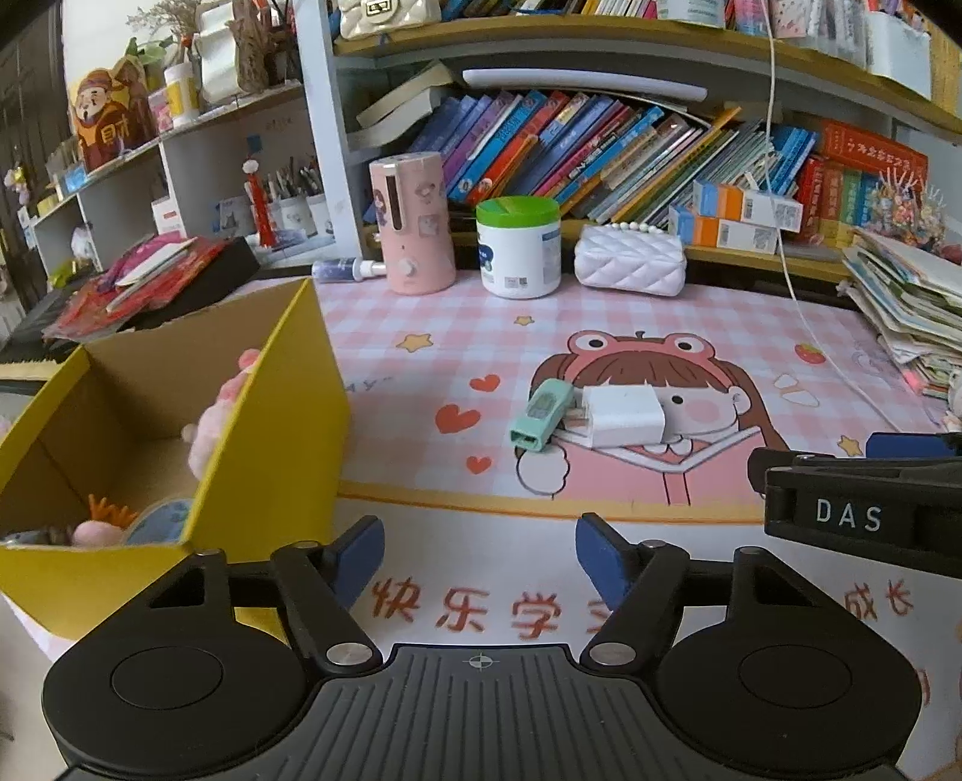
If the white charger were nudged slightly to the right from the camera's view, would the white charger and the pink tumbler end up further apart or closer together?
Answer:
further apart
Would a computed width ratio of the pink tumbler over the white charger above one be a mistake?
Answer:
no
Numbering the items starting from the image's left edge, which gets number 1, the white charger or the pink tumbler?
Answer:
the pink tumbler
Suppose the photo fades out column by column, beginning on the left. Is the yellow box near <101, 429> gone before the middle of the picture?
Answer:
yes
